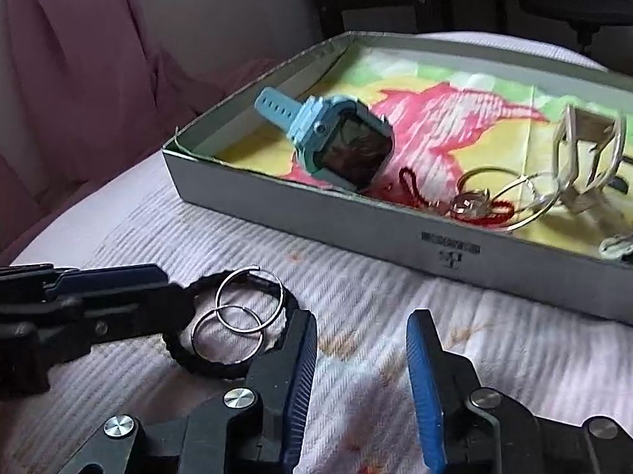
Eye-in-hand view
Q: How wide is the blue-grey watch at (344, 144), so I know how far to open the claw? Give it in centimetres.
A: About 3.8cm
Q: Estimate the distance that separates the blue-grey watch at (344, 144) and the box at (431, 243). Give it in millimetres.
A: About 66mm
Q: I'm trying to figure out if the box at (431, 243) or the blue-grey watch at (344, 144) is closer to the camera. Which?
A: The box
